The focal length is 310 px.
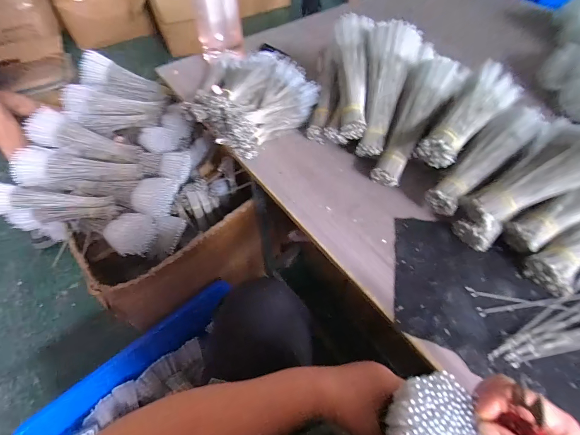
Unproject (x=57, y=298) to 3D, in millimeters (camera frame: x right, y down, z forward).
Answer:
(-875, 307, 1161)

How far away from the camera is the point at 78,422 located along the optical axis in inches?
31.33

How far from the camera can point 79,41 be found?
2.23 metres

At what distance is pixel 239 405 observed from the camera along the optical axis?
304 millimetres

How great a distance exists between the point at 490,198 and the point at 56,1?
2.80 metres

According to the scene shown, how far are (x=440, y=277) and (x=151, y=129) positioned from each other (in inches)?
34.66

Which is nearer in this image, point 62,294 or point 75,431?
point 75,431

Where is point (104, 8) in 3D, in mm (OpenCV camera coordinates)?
(-1304, -1463, 2161)

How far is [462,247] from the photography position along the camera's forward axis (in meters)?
0.50

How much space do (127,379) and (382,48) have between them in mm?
1037

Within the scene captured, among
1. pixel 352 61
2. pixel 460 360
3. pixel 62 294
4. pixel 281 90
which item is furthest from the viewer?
pixel 62 294

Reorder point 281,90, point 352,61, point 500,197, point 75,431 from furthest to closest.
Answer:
point 75,431, point 281,90, point 352,61, point 500,197

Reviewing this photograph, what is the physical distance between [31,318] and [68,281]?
16.6 cm

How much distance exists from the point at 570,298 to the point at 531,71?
0.69 metres

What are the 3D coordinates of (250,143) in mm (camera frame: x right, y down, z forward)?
(-78, -148, 611)

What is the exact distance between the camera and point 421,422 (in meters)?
0.25

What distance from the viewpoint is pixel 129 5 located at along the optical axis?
2182mm

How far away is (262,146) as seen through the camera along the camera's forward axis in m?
0.64

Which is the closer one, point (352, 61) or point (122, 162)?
point (352, 61)

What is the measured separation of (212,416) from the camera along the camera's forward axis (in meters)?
0.29

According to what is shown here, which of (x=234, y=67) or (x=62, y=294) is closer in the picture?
(x=234, y=67)

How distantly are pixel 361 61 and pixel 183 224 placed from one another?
23.71 inches

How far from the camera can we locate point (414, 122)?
0.55m
